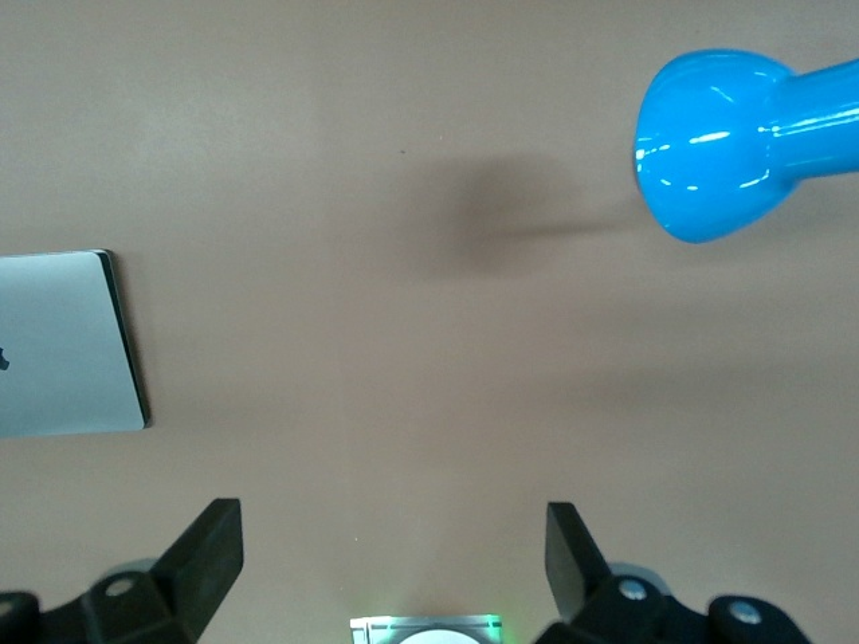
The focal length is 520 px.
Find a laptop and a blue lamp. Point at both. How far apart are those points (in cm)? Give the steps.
Laptop: at (70, 381), depth ≈ 59.2 cm
Blue lamp: at (734, 128), depth ≈ 28.4 cm
Difference across the image ≈ 60.9 cm
Depth difference = 59.2 − 28.4 = 30.8 cm
Distance = √(difference across the image² + depth difference²) = √(60.9² + 30.8²) = 68.2 cm
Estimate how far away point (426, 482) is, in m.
0.629
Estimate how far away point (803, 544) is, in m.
0.644
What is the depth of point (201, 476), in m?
0.630
